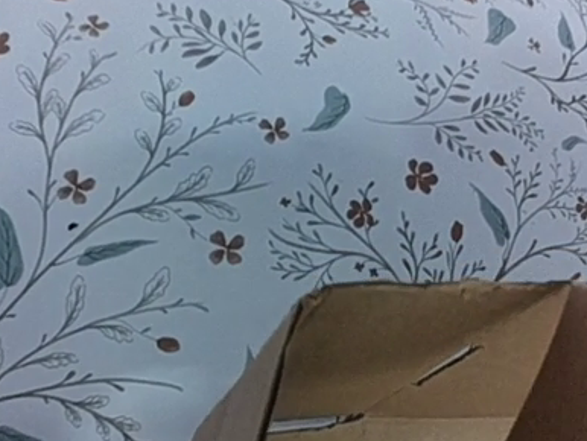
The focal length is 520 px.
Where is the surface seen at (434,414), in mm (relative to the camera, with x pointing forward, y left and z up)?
(172, -51, -69)

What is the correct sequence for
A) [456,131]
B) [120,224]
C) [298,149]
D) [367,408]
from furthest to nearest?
[456,131]
[298,149]
[120,224]
[367,408]

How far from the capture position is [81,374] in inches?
6.57

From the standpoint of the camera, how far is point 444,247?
0.721 ft

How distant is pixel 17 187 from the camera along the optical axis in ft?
0.59

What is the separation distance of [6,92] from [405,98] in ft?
0.58

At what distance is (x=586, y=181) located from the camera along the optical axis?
25.8 cm

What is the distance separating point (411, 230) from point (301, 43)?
0.10 meters

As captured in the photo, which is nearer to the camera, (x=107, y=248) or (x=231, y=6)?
(x=107, y=248)

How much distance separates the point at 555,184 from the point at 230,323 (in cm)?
18.3

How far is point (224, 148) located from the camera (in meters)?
0.20

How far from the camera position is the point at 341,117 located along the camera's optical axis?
224mm

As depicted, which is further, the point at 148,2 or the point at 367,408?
the point at 148,2

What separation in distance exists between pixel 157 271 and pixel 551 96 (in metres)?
0.23

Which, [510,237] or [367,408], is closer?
[367,408]

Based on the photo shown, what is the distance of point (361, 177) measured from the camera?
218 mm

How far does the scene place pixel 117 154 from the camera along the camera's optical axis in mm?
193

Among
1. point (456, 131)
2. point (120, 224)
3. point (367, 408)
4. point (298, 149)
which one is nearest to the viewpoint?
point (367, 408)

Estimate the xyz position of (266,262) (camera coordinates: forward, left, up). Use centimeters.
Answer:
(19.7, 1.0, -1.6)

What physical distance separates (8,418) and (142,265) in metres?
0.08

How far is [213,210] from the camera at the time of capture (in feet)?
0.65

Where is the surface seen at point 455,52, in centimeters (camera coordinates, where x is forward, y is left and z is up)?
(25.6, -8.5, 8.9)

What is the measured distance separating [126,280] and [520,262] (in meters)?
0.17
